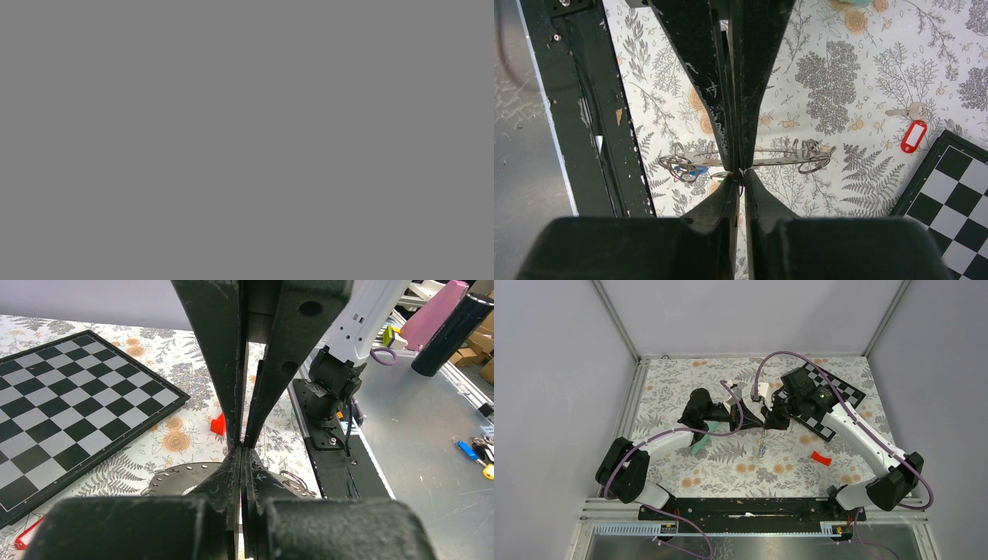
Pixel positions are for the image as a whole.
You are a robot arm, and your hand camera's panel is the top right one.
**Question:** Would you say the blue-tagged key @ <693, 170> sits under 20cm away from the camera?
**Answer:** no

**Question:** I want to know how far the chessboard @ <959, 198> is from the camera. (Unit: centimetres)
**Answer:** ~33.3cm

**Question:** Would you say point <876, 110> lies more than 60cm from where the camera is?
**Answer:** no

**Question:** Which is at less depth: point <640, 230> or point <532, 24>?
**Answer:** point <640, 230>

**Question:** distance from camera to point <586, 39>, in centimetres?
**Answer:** ~37.7cm

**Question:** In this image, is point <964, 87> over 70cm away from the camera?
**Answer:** no

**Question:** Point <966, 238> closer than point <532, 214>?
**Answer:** yes

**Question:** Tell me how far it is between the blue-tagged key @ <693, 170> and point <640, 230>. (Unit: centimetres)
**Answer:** ~35.3cm

